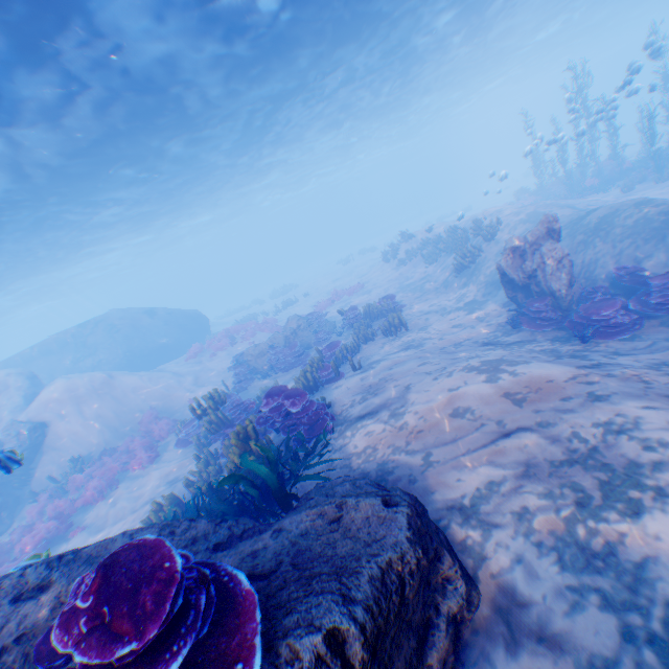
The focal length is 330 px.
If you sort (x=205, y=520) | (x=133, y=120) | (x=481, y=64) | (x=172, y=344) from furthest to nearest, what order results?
(x=481, y=64) → (x=172, y=344) → (x=133, y=120) → (x=205, y=520)

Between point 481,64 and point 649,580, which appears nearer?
point 649,580

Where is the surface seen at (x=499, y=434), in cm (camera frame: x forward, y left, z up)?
(484, -238, -144)

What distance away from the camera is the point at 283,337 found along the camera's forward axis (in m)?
18.0

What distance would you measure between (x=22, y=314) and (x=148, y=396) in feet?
166

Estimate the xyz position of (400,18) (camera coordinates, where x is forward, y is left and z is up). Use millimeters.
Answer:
(16484, -3271, 15583)

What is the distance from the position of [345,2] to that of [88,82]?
1011 centimetres

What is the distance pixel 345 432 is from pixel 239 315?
36.2 m

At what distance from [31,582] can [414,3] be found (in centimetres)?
2293

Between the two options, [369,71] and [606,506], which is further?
[369,71]

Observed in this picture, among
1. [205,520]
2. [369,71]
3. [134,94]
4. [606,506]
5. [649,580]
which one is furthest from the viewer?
[369,71]

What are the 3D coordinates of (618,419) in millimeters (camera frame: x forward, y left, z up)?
(4289, -3639, -1092)

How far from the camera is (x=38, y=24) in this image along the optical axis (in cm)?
849

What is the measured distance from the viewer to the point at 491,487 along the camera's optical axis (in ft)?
13.6

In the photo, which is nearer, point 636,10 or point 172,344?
point 172,344

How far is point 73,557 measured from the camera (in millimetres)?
3732

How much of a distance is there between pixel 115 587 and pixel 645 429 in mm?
5537

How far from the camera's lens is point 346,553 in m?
2.96

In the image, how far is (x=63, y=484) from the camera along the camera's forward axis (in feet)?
47.2

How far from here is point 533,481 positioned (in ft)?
13.1

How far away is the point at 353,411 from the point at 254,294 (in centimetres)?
5681

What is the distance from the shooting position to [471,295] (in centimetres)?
1480

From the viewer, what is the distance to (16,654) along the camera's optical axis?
2834mm
